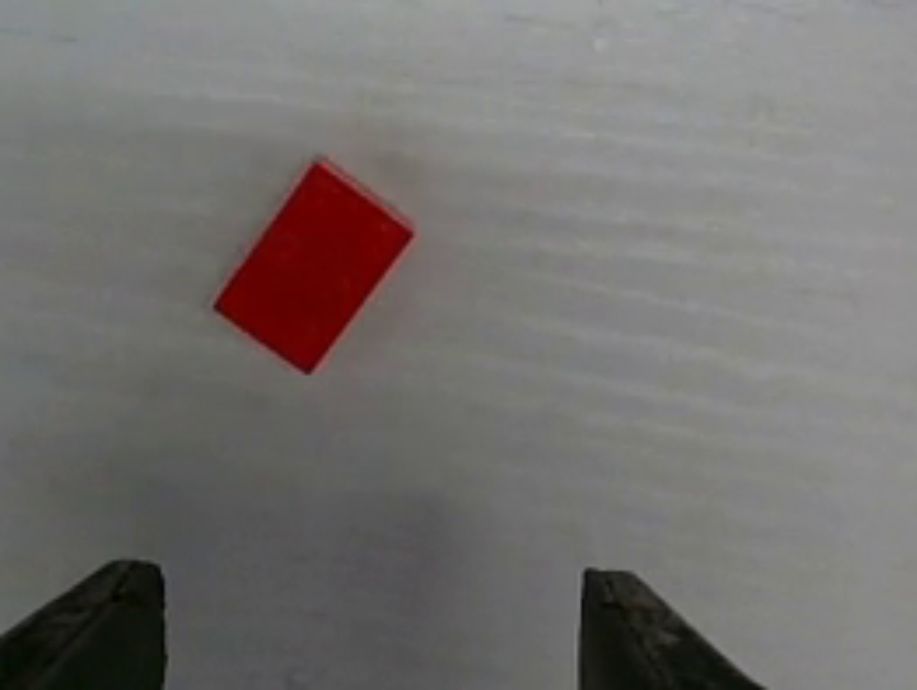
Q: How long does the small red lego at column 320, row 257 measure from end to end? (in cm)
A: 2.5 cm
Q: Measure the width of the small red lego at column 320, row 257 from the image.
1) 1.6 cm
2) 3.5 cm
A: 1
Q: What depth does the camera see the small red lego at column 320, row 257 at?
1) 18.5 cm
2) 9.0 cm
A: 1
